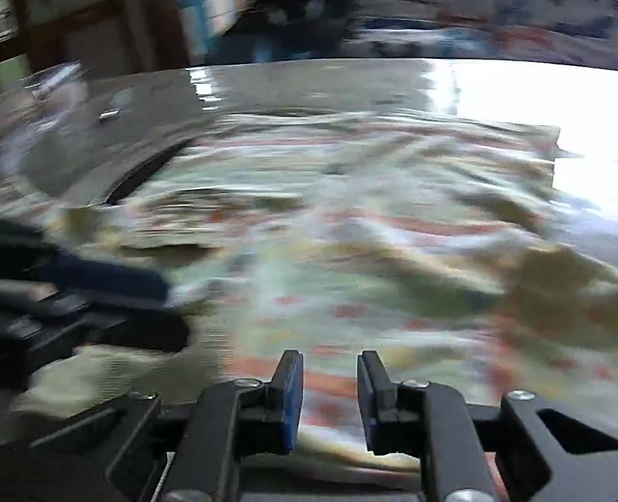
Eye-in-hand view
1. delta depth the spot at pixel (105, 0) vs the spot at pixel (405, 391)?
Close to 234.6 centimetres.
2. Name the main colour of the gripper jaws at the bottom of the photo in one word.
Black
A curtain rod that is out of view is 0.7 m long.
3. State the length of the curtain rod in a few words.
0.7 m long
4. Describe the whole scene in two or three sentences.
A crumpled, patterned cloth in pale green, white and orange-red lies on a shiny surface. Dark gripper jaws reach in from the bottom edge, and another dark mechanical part enters from the left. The background is blurry, with some colourful patterned material at the top.
5. In this picture, how far from the camera is the point at (393, 251)?
It's 25.8 centimetres away.
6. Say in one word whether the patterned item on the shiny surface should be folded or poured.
Folded
